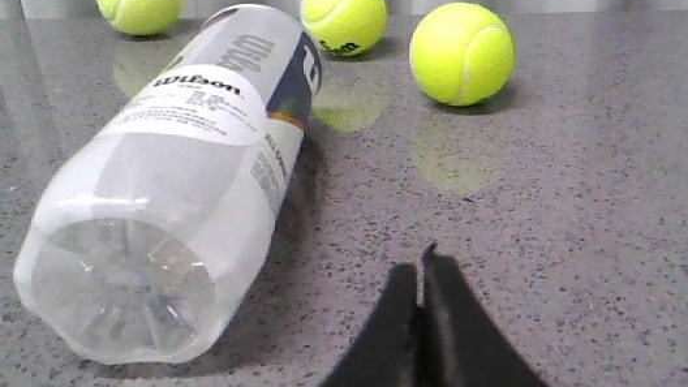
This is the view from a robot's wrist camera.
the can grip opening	6.9 cm.
